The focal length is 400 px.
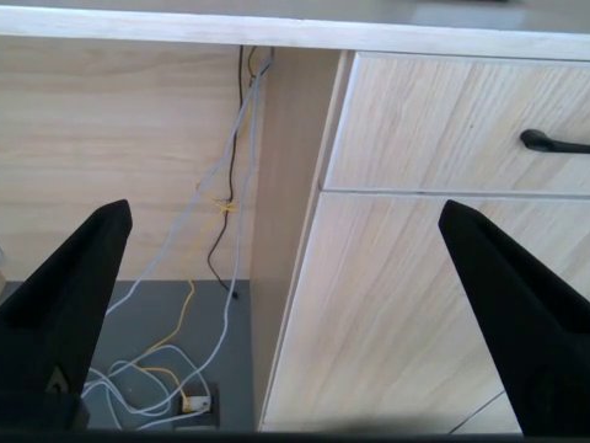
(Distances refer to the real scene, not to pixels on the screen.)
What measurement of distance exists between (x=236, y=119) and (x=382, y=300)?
0.512 meters

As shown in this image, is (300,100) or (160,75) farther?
(160,75)

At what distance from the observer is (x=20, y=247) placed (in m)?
1.052

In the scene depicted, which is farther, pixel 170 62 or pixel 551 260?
pixel 170 62

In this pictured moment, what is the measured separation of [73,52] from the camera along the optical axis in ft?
2.384

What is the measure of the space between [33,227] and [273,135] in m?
0.731

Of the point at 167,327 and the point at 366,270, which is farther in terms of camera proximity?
the point at 167,327

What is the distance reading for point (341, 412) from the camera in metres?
0.751

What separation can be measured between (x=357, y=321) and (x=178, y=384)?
672 mm

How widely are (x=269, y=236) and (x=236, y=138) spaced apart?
288mm

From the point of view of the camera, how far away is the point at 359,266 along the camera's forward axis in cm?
44.3

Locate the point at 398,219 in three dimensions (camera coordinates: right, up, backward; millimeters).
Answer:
(97, 0, -396)

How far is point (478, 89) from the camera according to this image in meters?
0.309

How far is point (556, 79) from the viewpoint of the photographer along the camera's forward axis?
311 mm

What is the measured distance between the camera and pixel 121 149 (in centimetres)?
87.4

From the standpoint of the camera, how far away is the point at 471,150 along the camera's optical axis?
34.7 centimetres

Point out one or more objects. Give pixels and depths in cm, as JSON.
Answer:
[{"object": "cabinet fronts", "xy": [444, 123], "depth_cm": 32.6}]

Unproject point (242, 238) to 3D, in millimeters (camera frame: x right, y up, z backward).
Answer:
(-137, -48, -1088)
